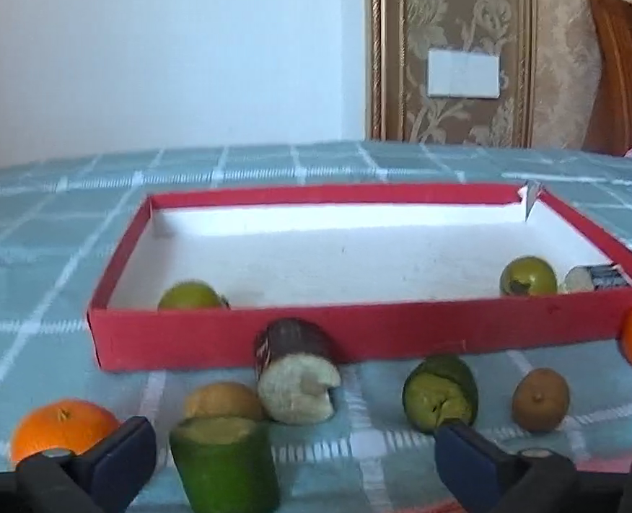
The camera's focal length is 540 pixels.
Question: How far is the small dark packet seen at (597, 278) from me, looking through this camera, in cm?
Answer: 27.0 cm.

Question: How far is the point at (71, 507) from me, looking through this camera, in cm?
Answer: 7.2 cm.

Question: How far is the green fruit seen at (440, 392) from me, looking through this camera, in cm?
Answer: 20.0 cm.

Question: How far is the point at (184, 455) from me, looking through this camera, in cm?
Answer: 15.5 cm.

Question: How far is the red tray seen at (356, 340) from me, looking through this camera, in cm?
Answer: 24.5 cm.

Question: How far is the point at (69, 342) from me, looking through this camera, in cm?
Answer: 26.8 cm.

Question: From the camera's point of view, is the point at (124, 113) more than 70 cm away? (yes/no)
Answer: Yes.

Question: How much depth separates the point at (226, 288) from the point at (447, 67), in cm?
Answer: 65.7 cm.

